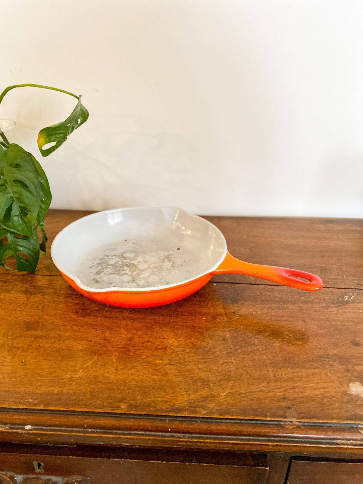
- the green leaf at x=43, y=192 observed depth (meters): 0.68
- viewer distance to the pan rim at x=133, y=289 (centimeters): 62
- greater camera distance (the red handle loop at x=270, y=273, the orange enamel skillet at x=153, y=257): orange enamel skillet
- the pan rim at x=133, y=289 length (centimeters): 24
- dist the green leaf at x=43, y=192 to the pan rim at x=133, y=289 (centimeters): 20
